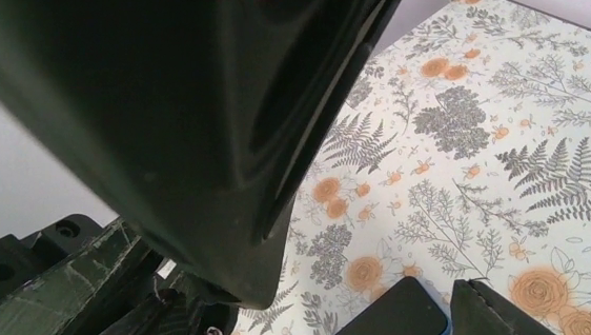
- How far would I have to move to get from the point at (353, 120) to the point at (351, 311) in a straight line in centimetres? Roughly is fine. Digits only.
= 29
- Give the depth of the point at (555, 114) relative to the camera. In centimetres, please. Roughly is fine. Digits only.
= 47
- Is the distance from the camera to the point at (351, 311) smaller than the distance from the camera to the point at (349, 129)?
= yes
